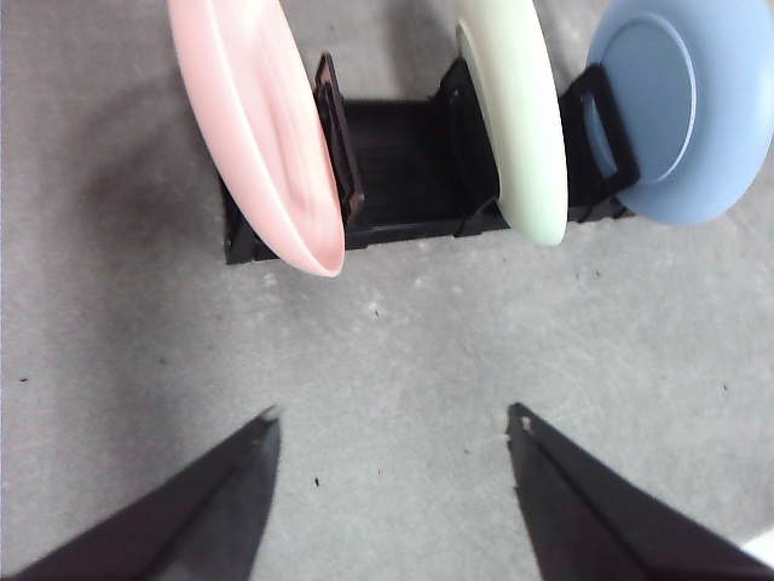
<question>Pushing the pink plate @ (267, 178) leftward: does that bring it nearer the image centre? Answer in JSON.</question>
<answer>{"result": "no"}</answer>
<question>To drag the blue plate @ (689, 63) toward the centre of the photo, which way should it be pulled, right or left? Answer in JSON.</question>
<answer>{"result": "left"}</answer>
